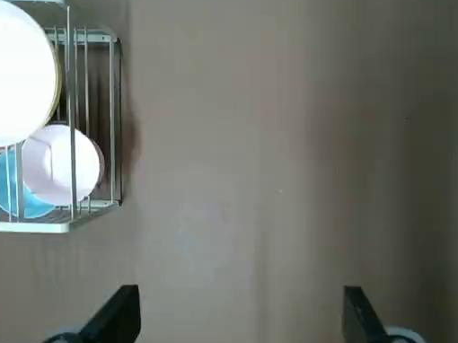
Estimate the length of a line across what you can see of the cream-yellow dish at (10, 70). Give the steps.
Real span: about 17.0 cm
Opposite edges: (17, 6), (17, 143)
Span in the image = 143 - 6 = 137 px
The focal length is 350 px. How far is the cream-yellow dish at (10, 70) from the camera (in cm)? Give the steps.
Depth = focal length * real span / span in the image = 350 * 17.0 / 137 = 43.4 cm
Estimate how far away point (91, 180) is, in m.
0.542
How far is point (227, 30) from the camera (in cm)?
61.1
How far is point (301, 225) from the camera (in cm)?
63.8
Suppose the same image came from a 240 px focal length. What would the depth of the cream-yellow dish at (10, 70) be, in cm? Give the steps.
Depth = focal length * real span / span in the image = 240 * 17.0 / 137 = 29.8 cm
